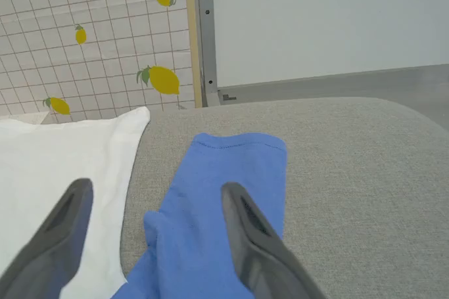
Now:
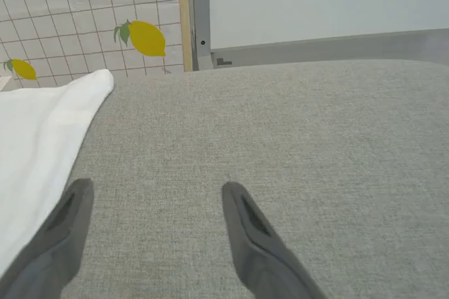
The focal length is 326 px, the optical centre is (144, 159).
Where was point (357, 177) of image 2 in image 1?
[305, 169]
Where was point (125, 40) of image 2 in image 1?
[146, 81]
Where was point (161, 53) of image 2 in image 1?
[175, 91]
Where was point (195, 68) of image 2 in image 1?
[204, 103]
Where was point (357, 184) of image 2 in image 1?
[305, 173]
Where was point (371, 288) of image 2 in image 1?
[304, 221]
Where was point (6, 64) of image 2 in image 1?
[45, 101]
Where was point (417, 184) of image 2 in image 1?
[340, 172]
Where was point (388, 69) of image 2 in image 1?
[339, 105]
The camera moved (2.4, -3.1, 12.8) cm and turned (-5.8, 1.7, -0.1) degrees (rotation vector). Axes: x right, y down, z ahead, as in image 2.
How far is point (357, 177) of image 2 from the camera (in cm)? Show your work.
Same point in image 1: (305, 169)
Lens distortion: small
Corrected for the turn = (305, 169) rotated by (5.8, -1.7, 0.1) degrees = (293, 136)
Parallax in x = 293 - 357 = -64 px
Pixels from centre = 293 - 144 = 149 px
Depth = (focal length · move right - pixels from centre · move ahead) / parallax = (326 · 2.4 - 149 · 12.8) / (-64) = (782.4 - 1907.2) / (-64) = -1124.8 / (-64) = 17.6 cm
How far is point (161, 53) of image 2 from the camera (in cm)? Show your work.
Same point in image 1: (175, 91)
Lens distortion: small
Corrected for the turn = (175, 91) rotated by (5.8, -1.7, 0.1) degrees = (166, 56)
Parallax in x = 166 - 161 = 5 px, too small to triangulate
Depth ≈ 77.1 cm
